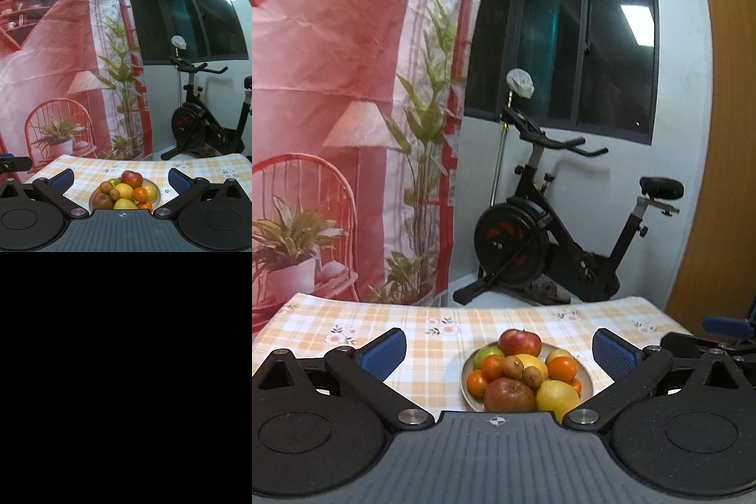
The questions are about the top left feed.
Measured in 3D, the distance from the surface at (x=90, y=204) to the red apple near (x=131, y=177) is 5 in.
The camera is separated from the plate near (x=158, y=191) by 14 in.
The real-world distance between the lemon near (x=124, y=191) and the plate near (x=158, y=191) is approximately 4 in.
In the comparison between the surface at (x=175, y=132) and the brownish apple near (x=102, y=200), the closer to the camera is the brownish apple near (x=102, y=200).
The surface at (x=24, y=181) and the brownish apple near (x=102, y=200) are 25 in apart.
